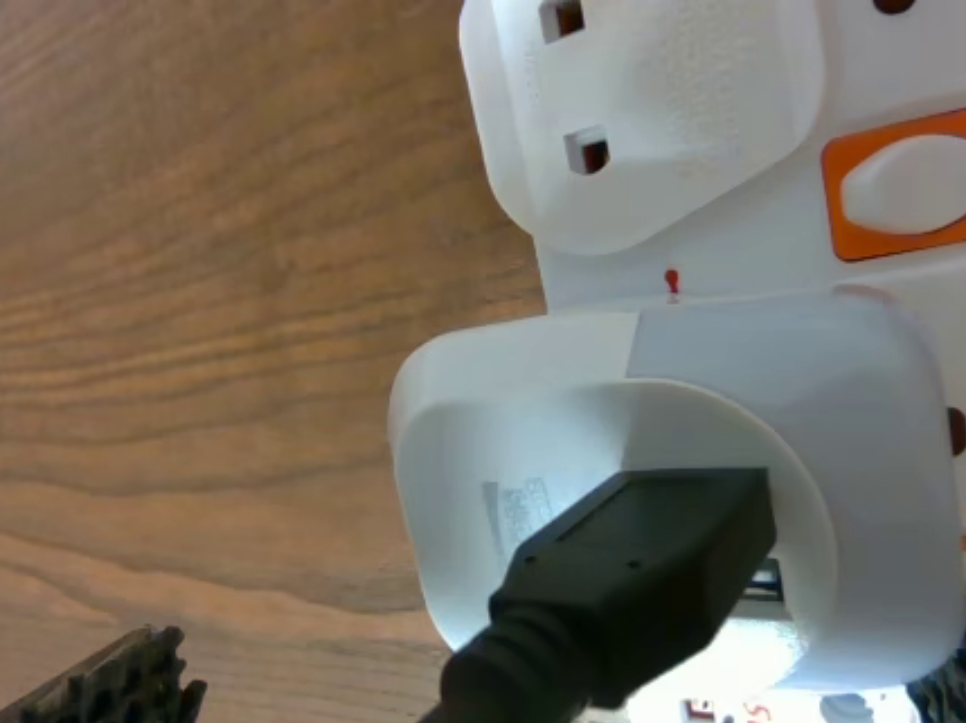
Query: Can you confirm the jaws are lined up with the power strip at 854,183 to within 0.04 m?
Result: No.
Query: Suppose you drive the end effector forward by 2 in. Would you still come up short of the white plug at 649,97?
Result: No.
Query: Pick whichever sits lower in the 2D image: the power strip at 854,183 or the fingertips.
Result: The fingertips are lower in the 2D image.
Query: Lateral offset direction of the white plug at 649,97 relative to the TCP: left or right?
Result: From what I can see, right.
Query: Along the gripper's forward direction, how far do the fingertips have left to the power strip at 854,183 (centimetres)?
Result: Looks like 2.1 cm.
